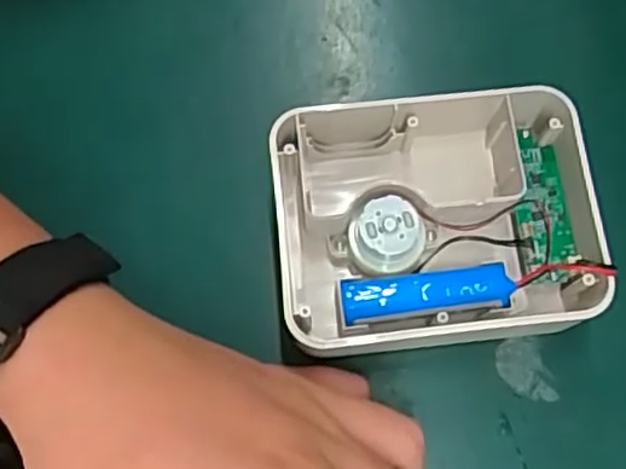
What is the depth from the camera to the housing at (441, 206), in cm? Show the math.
Edge pixels: (277, 236), (599, 201)
Physical size across the line of sight ≈ 13.6 cm
Size in pixels = √((599 - 277)² + (236 - 201)²) = 324 px
Focal length ≈ 780 px
Distance = focal length × physical size / size in pixels = 780 × 13.6 / 324 = 32.7 cm
